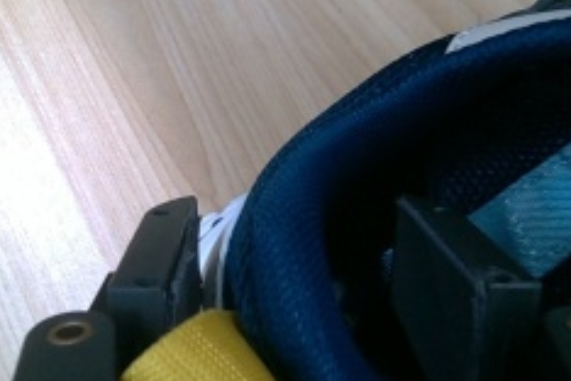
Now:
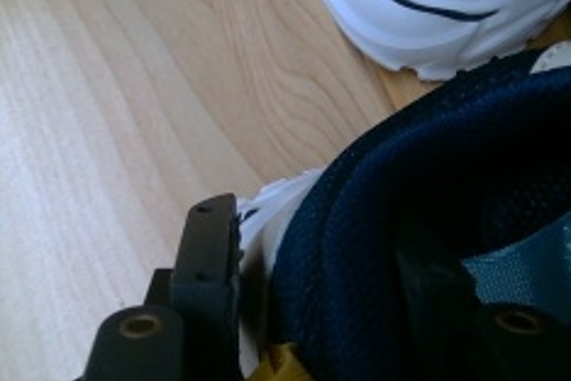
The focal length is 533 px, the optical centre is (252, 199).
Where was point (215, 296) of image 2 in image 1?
on the gripper
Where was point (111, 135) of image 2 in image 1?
out of view
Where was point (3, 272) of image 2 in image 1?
[220, 4]
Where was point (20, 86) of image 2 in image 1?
out of view
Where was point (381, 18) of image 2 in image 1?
out of view
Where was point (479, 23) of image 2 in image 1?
out of view
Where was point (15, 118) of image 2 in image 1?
out of view
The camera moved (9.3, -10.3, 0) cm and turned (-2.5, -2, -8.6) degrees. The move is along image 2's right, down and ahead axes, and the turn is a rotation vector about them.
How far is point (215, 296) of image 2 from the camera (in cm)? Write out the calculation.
Match in image 1: it moves with the camera, so can't triangulate
Depth by eye: about 7.5 cm
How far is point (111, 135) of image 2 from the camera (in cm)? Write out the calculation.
Match in image 1: out of view, so can't triangulate
Depth by eye: about 19.3 cm
